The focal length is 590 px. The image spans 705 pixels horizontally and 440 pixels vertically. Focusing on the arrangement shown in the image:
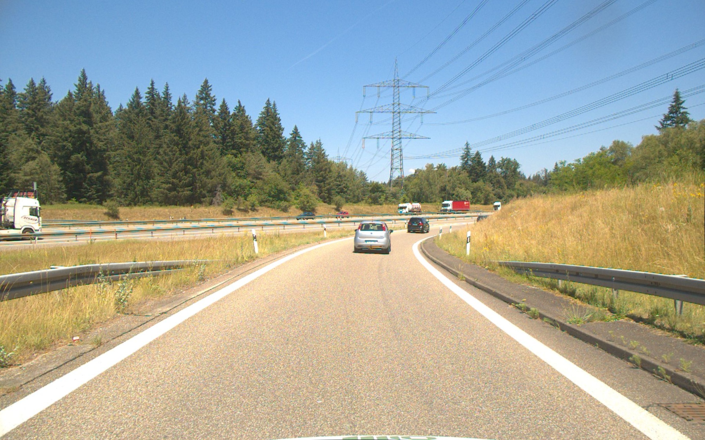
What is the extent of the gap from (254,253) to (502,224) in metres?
17.7

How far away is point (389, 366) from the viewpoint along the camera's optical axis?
6.42 m

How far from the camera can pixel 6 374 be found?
5.81 meters

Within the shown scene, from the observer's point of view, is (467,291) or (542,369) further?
(467,291)

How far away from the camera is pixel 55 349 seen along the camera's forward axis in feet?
22.2

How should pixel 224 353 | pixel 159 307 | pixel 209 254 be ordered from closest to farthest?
pixel 224 353
pixel 159 307
pixel 209 254

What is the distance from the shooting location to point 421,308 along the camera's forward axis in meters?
10.7

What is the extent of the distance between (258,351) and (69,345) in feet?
7.26

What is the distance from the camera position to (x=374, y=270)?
1851cm

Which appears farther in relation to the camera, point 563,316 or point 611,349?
point 563,316

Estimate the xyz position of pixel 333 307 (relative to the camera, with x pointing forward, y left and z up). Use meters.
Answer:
(10.56, 0.44, -1.55)

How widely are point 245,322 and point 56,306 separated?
256 cm

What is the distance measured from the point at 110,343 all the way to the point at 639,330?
6816 millimetres

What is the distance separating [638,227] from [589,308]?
24.8ft

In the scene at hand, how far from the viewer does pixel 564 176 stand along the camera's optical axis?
178ft

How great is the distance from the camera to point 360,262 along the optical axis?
2125 cm

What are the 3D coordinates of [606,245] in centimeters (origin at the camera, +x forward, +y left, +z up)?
(1678, -702, -79)

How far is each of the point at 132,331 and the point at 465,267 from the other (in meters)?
12.4

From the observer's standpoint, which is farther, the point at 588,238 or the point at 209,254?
the point at 588,238

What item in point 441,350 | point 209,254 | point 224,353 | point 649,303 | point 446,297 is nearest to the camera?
point 224,353

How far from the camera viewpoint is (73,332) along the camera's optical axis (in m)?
7.34

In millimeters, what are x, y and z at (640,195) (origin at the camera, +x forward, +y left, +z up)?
(19319, -9208, 656)

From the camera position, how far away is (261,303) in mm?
10795
